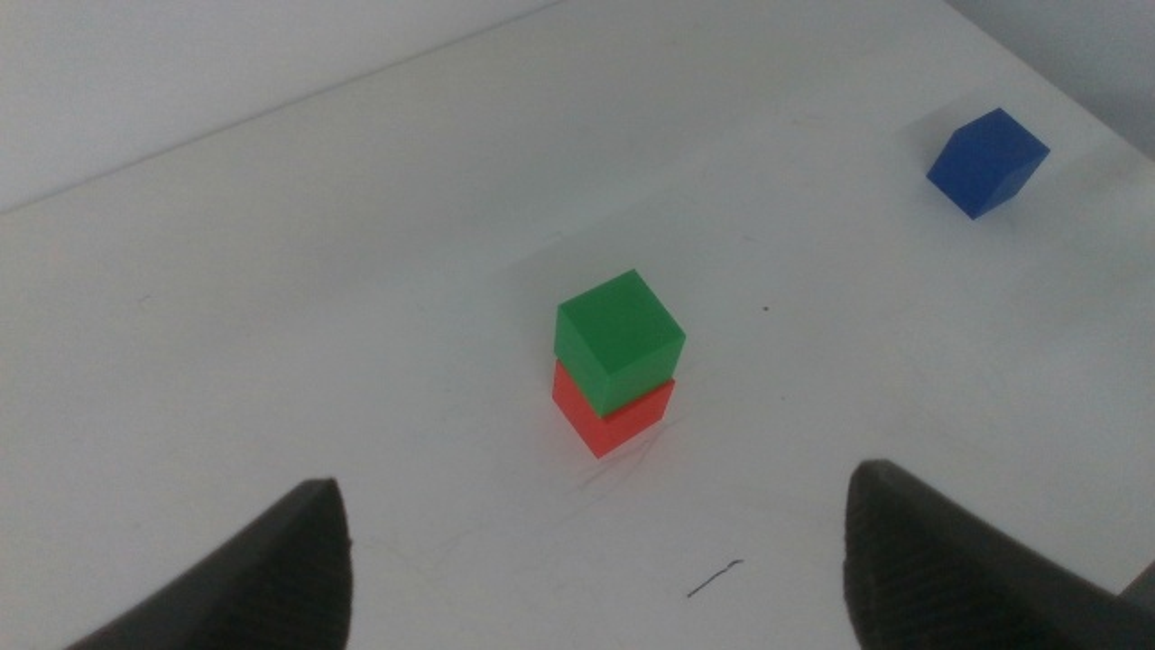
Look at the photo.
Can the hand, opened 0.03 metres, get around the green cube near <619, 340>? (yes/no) No.
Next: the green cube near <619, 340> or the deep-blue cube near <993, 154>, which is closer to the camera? The green cube.
